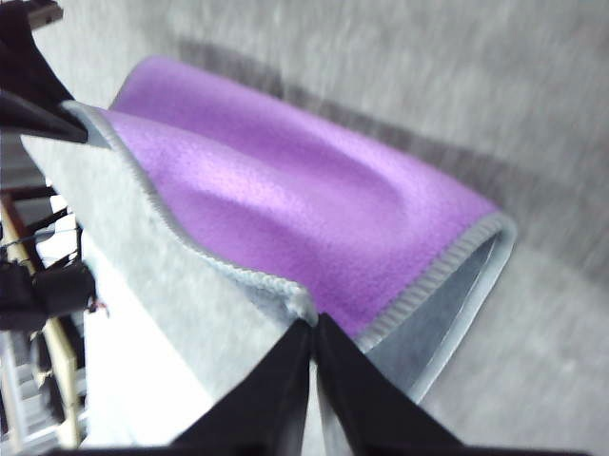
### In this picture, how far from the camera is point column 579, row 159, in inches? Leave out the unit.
5.0

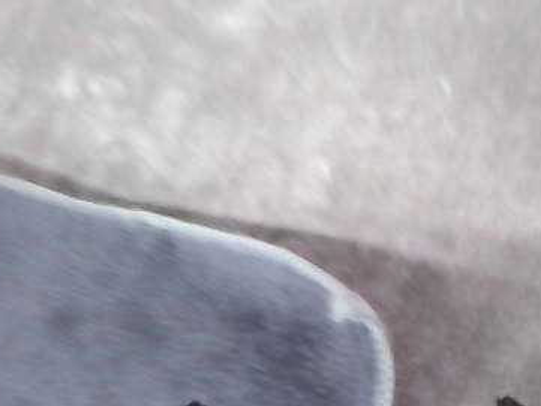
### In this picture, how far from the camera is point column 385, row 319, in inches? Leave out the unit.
7.1

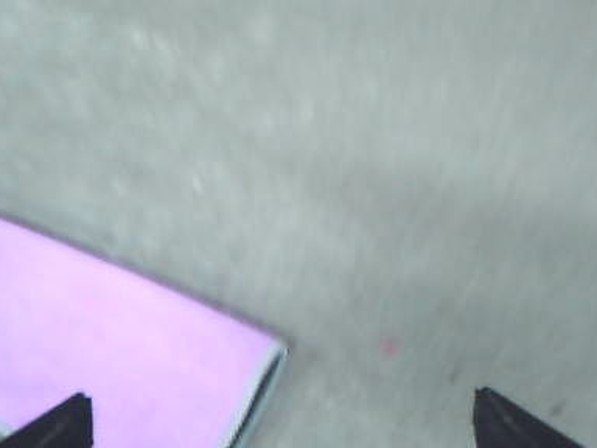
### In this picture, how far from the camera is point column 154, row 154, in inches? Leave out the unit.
17.9

